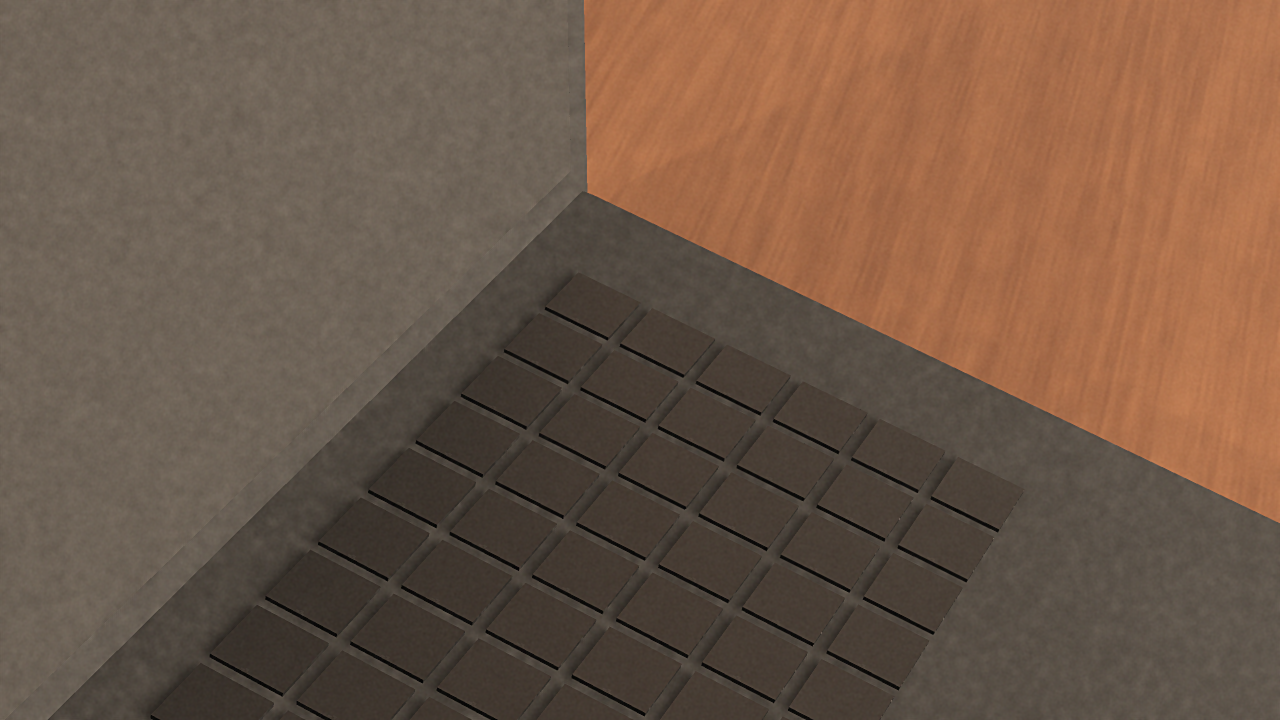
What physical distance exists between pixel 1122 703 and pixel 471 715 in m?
0.134

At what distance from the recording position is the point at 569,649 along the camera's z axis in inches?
20.72

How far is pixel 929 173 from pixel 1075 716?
0.198 meters

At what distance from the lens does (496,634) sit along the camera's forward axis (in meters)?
0.525

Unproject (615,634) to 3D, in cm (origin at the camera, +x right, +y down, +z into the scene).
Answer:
(-0.5, 5.3, 53.2)

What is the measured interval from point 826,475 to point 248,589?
131 mm

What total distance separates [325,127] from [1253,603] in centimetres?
22.0

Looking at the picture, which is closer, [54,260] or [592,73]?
[54,260]

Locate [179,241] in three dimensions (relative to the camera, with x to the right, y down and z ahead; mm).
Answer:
(-82, -21, 488)

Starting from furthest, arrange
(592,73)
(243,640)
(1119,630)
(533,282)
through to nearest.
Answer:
(592,73), (533,282), (1119,630), (243,640)

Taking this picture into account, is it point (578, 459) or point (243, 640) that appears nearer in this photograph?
point (243, 640)

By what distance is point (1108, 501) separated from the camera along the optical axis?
59.7cm

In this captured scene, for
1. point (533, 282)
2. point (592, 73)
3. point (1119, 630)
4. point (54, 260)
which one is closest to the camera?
point (54, 260)

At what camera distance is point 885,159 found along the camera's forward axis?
70.2cm

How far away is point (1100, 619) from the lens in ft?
1.859

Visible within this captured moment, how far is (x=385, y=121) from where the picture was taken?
1.792 ft

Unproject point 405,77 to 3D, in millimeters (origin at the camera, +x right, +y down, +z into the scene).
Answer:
(-47, -57, 549)

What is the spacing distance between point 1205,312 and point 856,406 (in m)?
0.122

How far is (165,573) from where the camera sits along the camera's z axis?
51.2cm

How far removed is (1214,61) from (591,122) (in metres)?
0.198

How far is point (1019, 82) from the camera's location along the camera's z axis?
745 mm

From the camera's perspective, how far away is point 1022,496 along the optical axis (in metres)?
0.592
